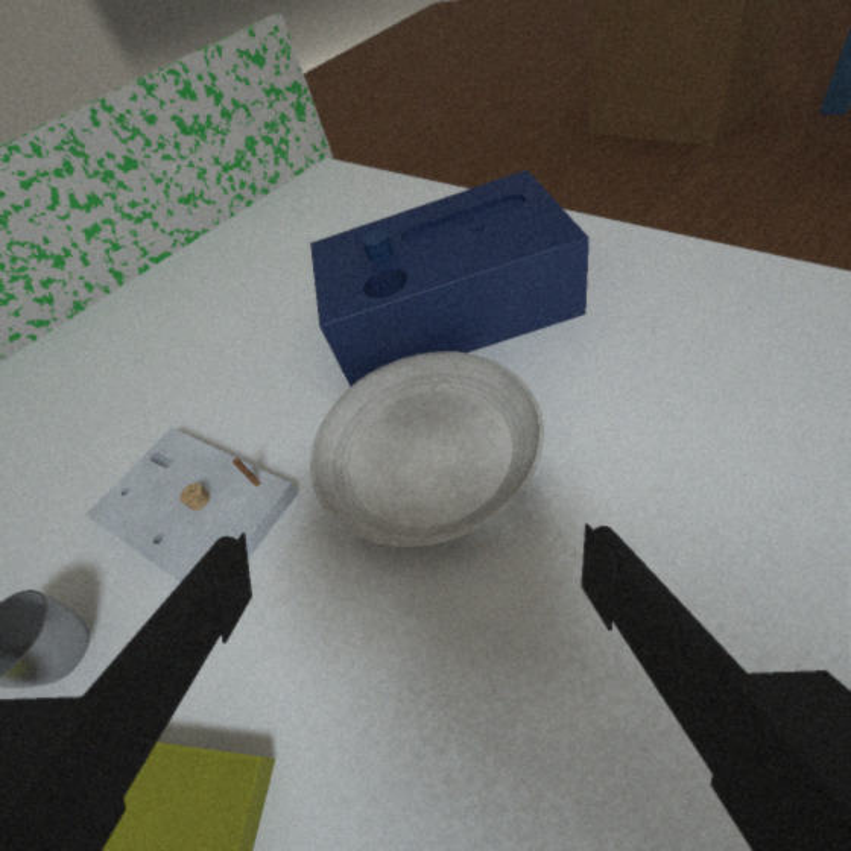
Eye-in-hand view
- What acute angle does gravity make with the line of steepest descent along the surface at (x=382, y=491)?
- about 90°
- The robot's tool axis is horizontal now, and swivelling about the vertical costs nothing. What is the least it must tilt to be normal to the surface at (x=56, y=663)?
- about 11°
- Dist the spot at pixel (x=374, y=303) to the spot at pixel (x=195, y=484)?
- about 17.9 centimetres
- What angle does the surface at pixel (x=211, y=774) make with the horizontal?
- about 0°
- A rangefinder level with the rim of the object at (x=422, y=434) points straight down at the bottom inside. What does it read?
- about 2.0 centimetres
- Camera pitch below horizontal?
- about 49°
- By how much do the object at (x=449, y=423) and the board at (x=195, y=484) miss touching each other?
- about 2.0 centimetres
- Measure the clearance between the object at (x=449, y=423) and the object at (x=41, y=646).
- about 16.1 centimetres
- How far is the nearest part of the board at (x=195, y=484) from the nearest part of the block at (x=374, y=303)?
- about 9.4 centimetres
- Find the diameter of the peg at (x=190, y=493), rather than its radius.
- about 1.6 centimetres
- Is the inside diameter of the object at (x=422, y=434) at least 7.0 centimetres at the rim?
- yep
